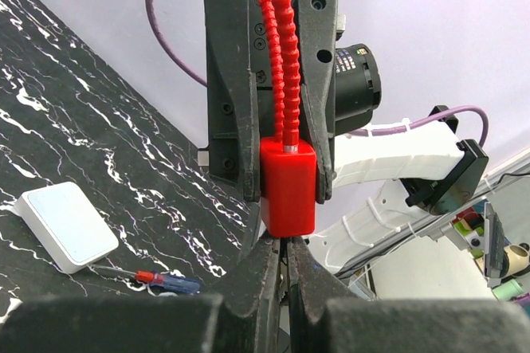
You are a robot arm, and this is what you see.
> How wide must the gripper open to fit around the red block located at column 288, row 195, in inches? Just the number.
0.7
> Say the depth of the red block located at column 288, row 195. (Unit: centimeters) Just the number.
11.8
